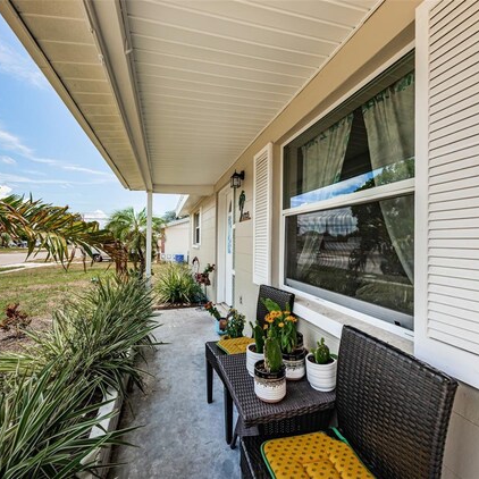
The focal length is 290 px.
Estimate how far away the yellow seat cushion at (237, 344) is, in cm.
264.6
